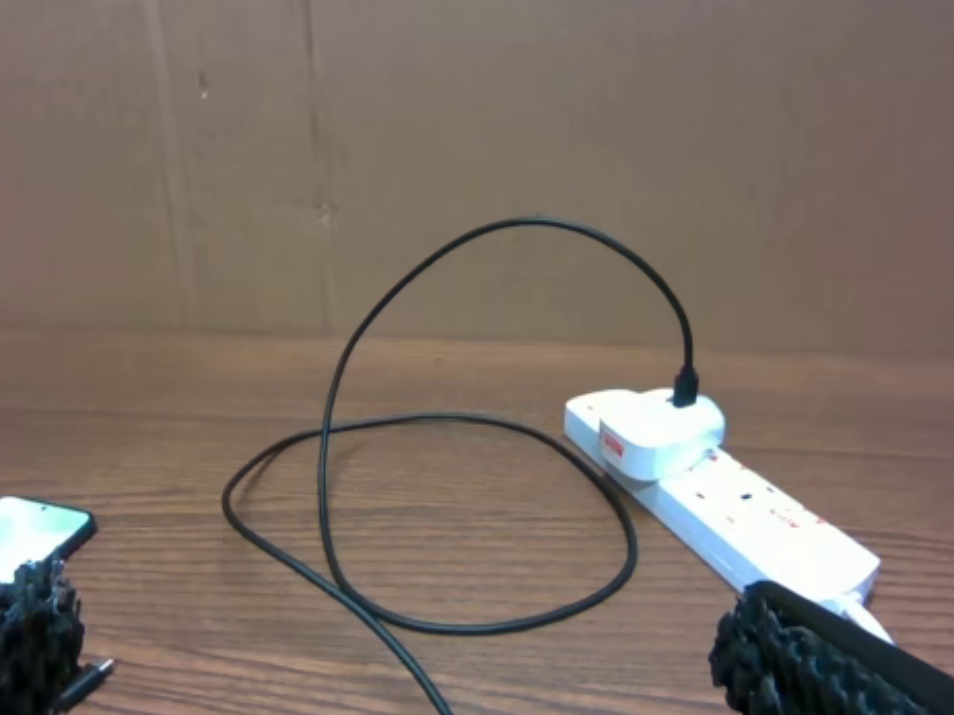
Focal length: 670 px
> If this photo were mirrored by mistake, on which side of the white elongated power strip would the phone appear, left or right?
right
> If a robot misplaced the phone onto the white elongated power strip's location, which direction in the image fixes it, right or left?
left
